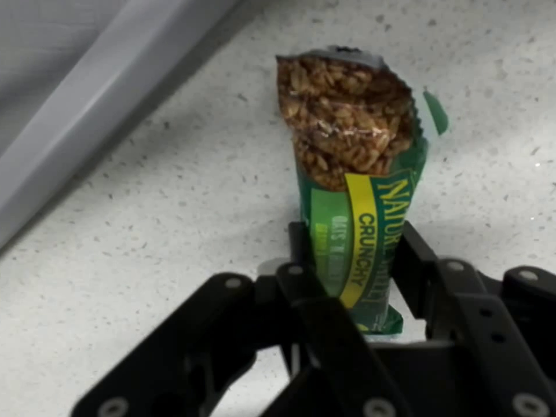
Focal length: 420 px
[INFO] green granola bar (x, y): column 357, row 145
